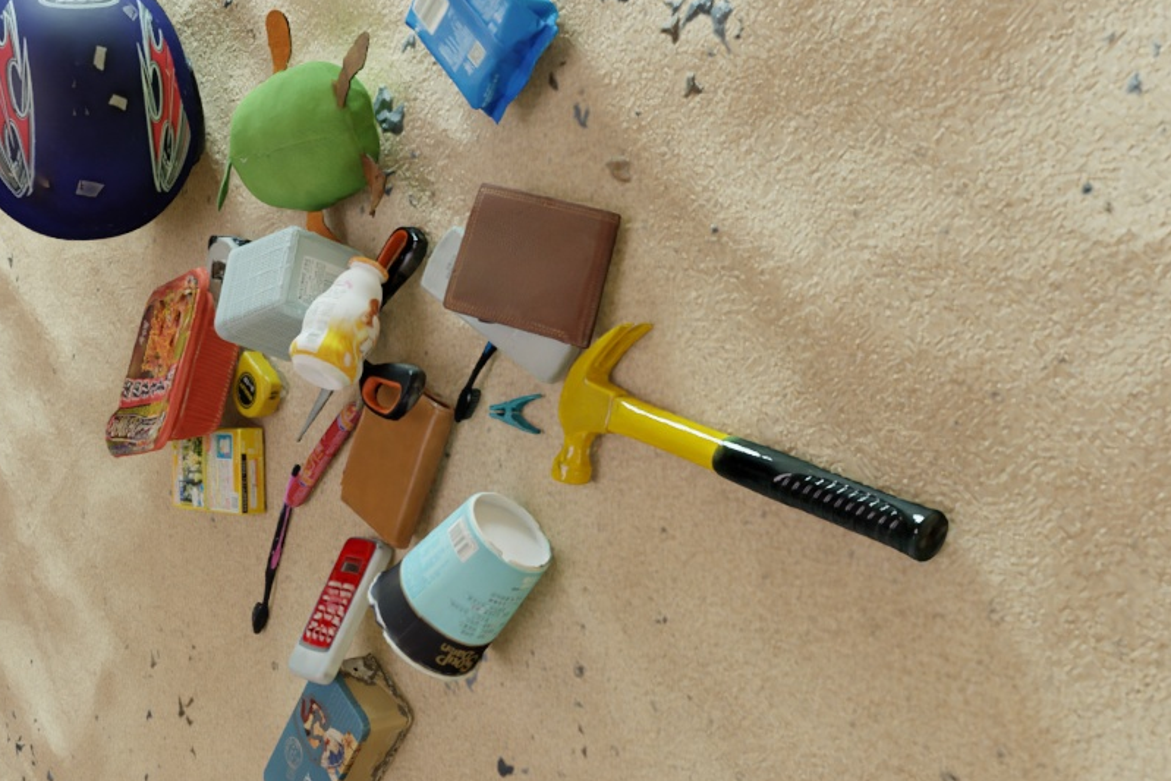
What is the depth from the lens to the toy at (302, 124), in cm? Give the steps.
Edges: (366, 32), (315, 232)
Actual span across the line of sight ≈ 18.2 cm
Span in the image = √((366 - 315)² + (232 - 32)²) = 206 px
Focal length ≈ 1340 px
Depth = focal length · actual span / span in the image = 1340 · 18.2 / 206 = 118.4 cm
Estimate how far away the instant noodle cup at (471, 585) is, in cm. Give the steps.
Edges: (516, 502), (401, 657)
Actual span across the line of sight ≈ 14.9 cm
Span in the image = √((516 - 401)² + (657 - 502)²) = 193 px
Depth = focal length · actual span / span in the image = 1340 · 14.9 / 193 = 103.5 cm
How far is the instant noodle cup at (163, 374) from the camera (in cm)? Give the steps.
Edges: (203, 268), (142, 454)
Actual span across the line of sight ≈ 19.6 cm
Span in the image = √((203 - 142)² + (454 - 268)²) = 196 px
Depth = focal length · actual span / span in the image = 1340 · 19.6 / 196 = 134.0 cm
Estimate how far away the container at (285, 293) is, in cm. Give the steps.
Edges: (310, 231), (233, 344)
Actual span across the line of sight ≈ 12.1 cm
Span in the image = √((310 - 233)² + (344 - 231)²) = 137 px
Depth = focal length · actual span / span in the image = 1340 · 12.1 / 137 = 118.4 cm
